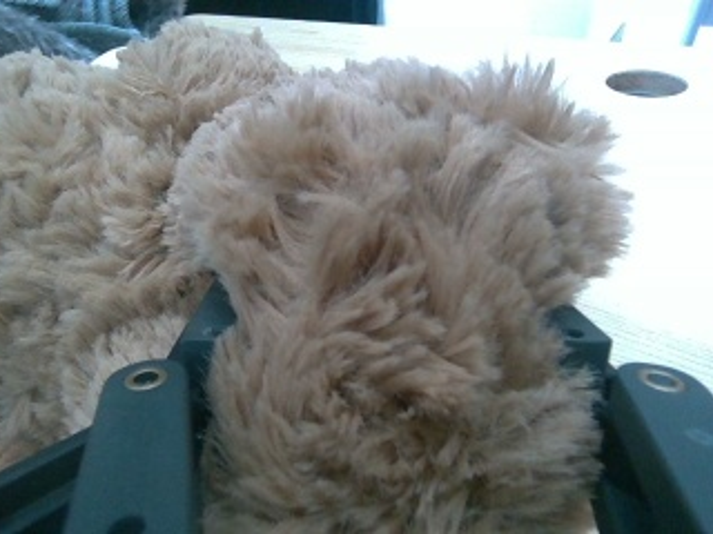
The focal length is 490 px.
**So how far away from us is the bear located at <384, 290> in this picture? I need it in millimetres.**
73

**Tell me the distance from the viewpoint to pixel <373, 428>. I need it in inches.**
2.7

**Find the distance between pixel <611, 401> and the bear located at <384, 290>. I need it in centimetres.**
3.7

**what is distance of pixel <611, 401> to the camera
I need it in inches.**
2.8

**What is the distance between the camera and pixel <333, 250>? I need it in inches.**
2.9

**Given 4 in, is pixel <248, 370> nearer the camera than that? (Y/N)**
Y.

